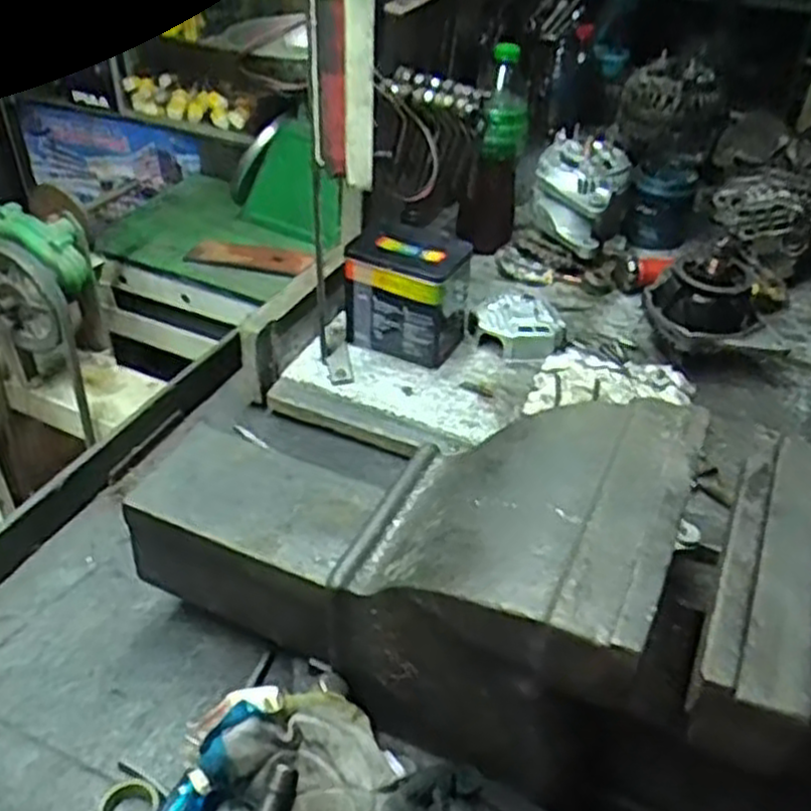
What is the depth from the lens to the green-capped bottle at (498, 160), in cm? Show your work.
Edges: (516, 42), (480, 254)
Actual span parallel to the image plane ≈ 28.1 cm
Apparent span = √((516 - 480)² + (254 - 42)²) = 215 px
Focal length ≈ 810 px
Depth = focal length × actual span / apparent span = 810 × 28.1 / 215 = 105.9 cm
